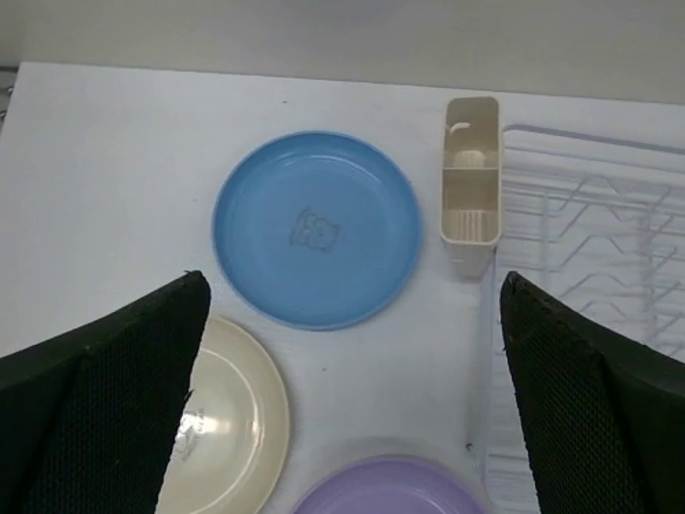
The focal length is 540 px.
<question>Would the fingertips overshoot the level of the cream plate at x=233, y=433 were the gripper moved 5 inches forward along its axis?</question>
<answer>Yes</answer>
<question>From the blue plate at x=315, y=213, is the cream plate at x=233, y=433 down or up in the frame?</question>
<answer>Down</answer>
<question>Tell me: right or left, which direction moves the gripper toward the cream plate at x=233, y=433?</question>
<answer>Left</answer>
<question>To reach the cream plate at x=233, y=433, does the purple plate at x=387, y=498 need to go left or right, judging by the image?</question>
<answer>Left</answer>
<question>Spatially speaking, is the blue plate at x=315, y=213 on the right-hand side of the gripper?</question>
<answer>No</answer>
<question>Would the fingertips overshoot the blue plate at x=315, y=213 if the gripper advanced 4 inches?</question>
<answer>No</answer>
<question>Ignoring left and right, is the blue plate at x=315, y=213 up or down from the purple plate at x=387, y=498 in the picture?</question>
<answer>Up</answer>
